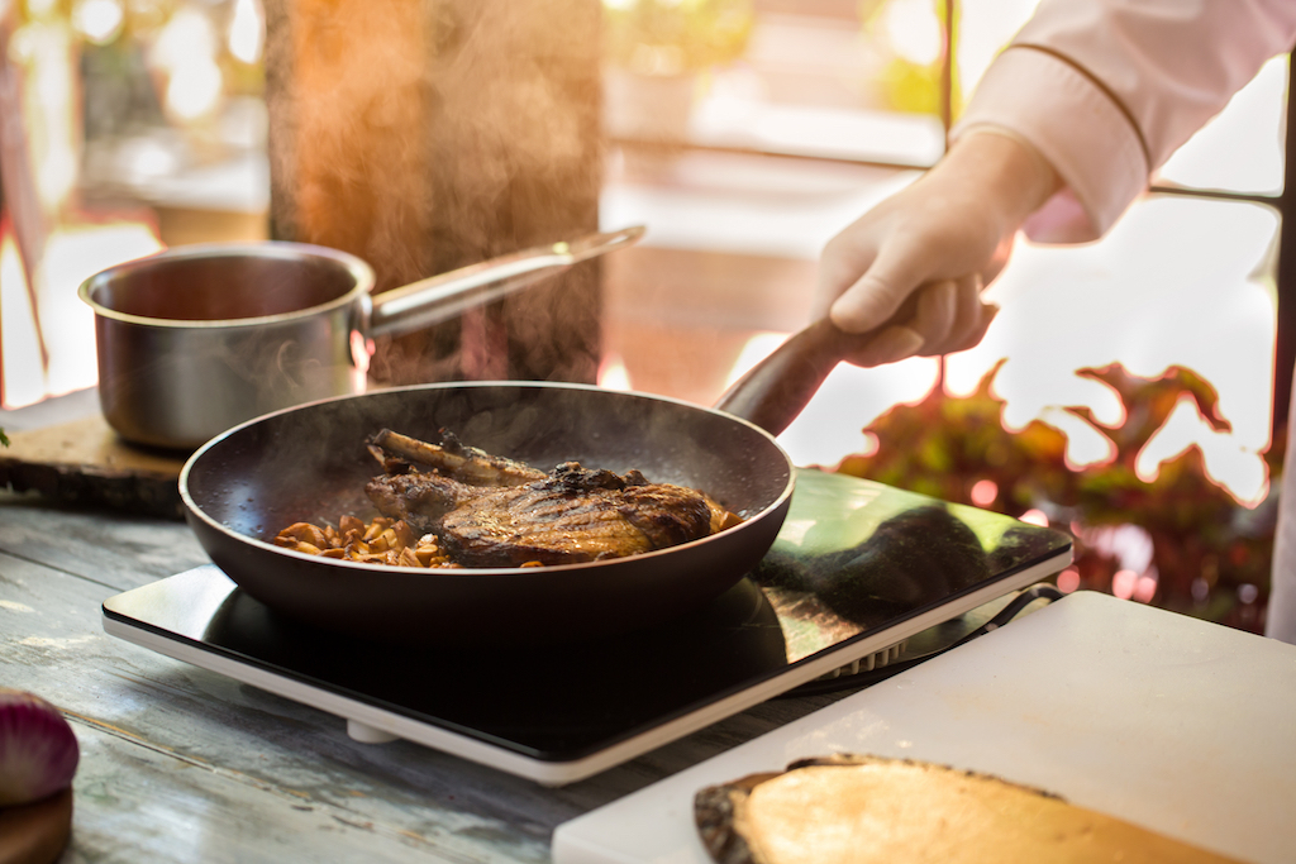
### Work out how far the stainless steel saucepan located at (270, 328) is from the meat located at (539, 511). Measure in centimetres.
23.9 centimeters.

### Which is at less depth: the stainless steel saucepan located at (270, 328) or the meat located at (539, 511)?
The meat.

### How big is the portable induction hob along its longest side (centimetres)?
38.0 centimeters.

